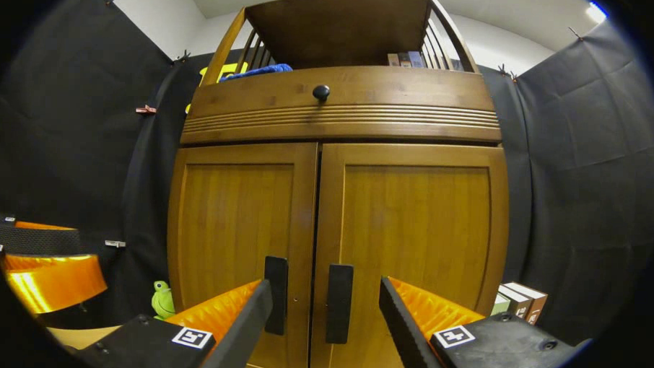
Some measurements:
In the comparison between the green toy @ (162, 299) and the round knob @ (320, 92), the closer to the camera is the round knob.
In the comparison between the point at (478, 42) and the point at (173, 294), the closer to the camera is the point at (173, 294).
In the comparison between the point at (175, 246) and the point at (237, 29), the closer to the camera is the point at (175, 246).
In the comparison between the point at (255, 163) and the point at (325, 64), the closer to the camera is the point at (255, 163).
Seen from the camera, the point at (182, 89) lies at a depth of 927 mm.
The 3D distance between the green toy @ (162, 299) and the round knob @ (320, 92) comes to 665 mm.
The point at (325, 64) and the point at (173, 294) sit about 1000 mm from each other.
